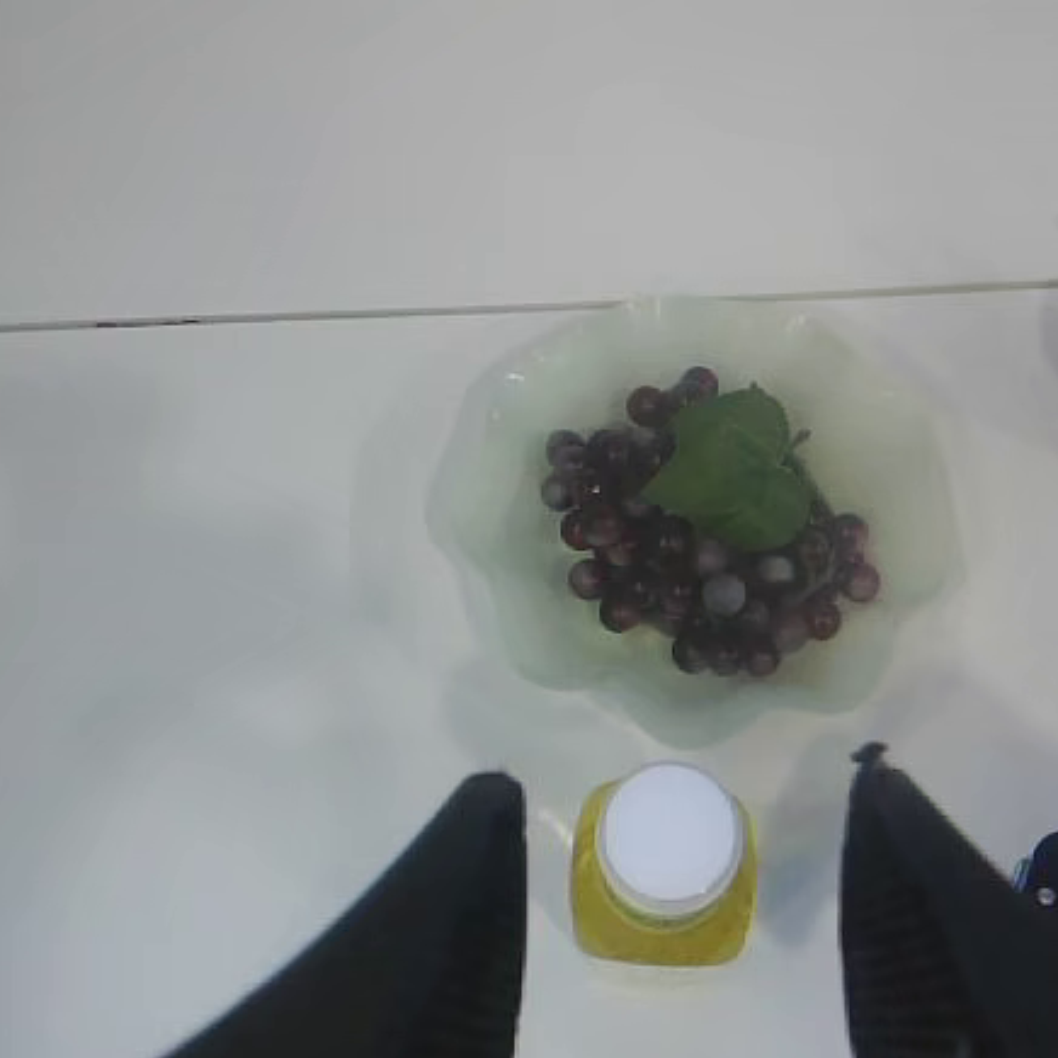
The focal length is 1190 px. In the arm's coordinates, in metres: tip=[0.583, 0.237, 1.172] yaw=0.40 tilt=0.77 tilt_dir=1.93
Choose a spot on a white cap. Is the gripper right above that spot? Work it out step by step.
White cap: pixel (666, 838)
Where the gripper would land: (620, 1010)
Offset right in the image ≈ 0.008 m
Offset up in the image ≈ 0.035 m
Image right, in the arm's axes = (cos(yaw), sin(yaw)) = (cos(0.40), sin(0.40)) = (0.921, 0.389)
Image up, in the arm's axes = (-sin(yaw), cos(yaw)) = (-0.389, 0.921)
Move = offset right * image right + offset up * image up = 0.008 * (0.921, 0.389) + 0.035 * (-0.389, 0.921) = (-0.006, 0.035) m
Goal = tip + move = (0.583, 0.237) + (-0.006, 0.035) = (0.577, 0.272) m
Distance to move = sqrt((-0.006)^2 + 0.035^2) = 0.036 m
Lined up (within 0.02 m)? 0.036 >= 0.02, so no
